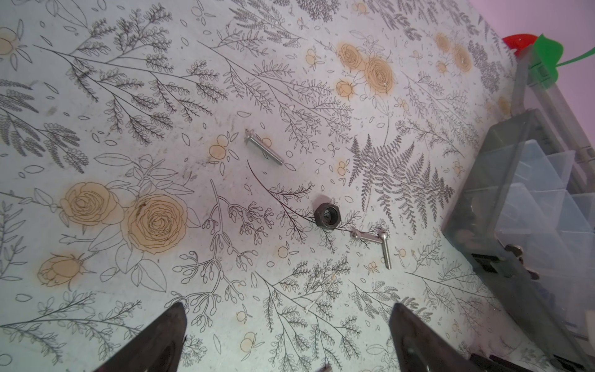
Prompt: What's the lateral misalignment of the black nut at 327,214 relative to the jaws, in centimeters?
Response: right: 3.4

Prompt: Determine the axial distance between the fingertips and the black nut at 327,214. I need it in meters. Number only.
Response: 0.102

